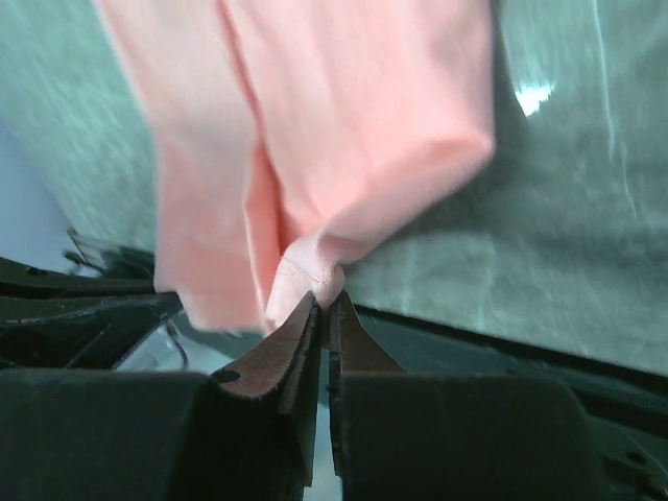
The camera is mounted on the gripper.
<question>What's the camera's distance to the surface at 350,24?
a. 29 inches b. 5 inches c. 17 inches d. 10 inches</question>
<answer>b. 5 inches</answer>
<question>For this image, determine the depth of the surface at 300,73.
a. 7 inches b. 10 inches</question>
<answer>a. 7 inches</answer>
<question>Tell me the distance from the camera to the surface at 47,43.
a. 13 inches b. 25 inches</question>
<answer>a. 13 inches</answer>
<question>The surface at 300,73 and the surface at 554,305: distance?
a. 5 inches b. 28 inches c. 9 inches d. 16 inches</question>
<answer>a. 5 inches</answer>
